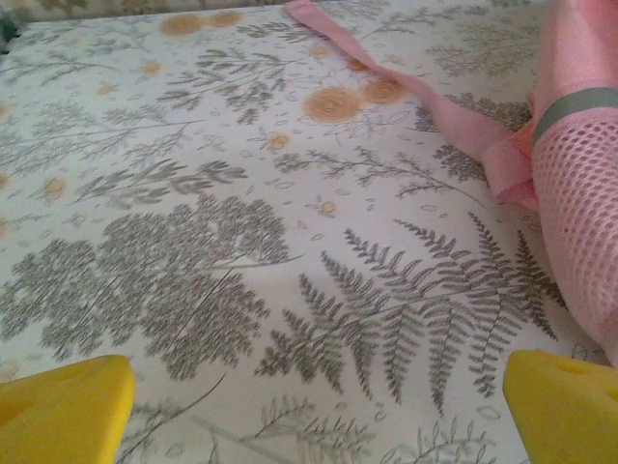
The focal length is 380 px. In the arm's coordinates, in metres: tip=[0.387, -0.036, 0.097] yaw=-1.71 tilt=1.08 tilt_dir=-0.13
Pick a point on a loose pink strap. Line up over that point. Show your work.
Loose pink strap: pixel (407, 83)
Going straight down, the gripper lands at: (324, 425)
Offset right in the image ≈ 0.067 m
Offset up in the image ≈ 0.219 m
Image right, in the arm's axes = (cos(yaw), sin(yaw)) = (cos(-1.71), sin(-1.71)) = (-0.139, -0.990)
Image up, in the arm's axes = (-sin(yaw), cos(yaw)) = (0.990, -0.139)
Move = offset right · image right + offset up · image up = 0.067 · (-0.139, -0.990) + 0.219 · (0.990, -0.139) = (0.207, -0.097) m
Goal = tip + move = (0.387, -0.036) + (0.207, -0.097) = (0.594, -0.133) m
Length of the move = √(0.207² + (-0.097)²) = 0.229 m
Lined up to begin with (within 0.02 m)? 0.229 ≥ 0.02, so no
